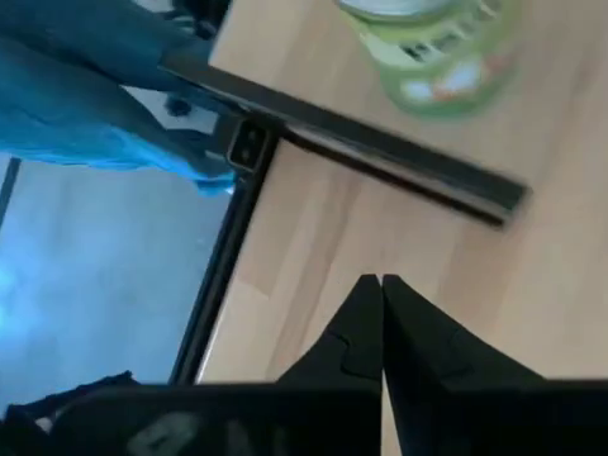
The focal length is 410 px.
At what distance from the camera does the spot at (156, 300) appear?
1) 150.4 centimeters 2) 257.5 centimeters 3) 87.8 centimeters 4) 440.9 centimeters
1) 150.4 centimeters

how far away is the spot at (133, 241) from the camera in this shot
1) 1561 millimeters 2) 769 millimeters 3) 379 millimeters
1) 1561 millimeters

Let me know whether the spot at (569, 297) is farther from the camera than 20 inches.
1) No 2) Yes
1) No

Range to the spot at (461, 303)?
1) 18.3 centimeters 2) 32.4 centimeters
2) 32.4 centimeters

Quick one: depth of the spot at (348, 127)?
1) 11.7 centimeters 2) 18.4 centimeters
2) 18.4 centimeters

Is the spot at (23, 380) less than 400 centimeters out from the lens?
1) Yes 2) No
1) Yes

